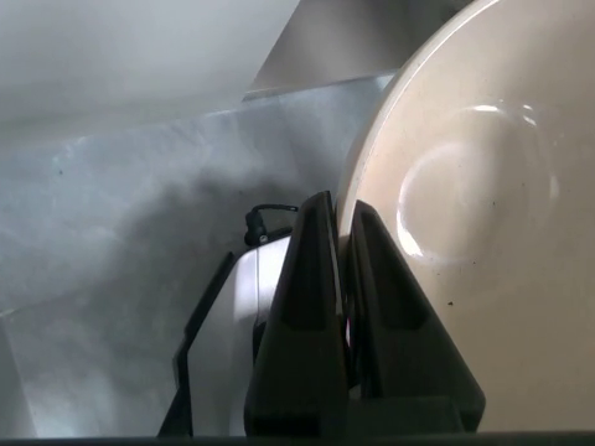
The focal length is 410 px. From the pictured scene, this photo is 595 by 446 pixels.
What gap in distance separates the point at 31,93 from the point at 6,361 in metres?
0.437

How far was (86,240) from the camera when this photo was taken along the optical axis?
2.177 ft

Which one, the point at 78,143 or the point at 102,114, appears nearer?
the point at 102,114

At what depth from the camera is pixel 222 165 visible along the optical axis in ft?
2.480

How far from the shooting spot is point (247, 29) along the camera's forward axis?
1.274ft

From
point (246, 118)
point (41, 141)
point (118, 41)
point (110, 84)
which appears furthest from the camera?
point (246, 118)

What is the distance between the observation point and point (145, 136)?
711mm

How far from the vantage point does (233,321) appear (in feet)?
1.693

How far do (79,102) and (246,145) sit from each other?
374 millimetres

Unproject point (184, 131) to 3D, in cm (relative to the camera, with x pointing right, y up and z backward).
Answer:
(-20.5, 16.4, -73.6)

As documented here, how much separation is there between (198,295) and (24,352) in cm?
27.4

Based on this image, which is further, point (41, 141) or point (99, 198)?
point (99, 198)

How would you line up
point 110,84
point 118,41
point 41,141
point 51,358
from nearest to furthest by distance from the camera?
1. point 118,41
2. point 110,84
3. point 41,141
4. point 51,358

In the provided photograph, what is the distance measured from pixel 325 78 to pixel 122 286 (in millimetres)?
503

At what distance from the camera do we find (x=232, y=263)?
526mm

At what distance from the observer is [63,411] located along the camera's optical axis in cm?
63.4

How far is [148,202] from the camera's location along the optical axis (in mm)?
703

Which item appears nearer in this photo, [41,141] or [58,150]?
[41,141]

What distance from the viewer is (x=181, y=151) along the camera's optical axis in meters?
0.731

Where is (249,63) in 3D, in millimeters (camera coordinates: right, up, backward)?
(-56, 186, -475)

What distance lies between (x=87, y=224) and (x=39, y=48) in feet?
1.328

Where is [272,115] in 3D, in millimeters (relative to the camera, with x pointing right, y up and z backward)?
(-50, 211, -801)

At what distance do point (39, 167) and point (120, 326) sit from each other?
0.939ft
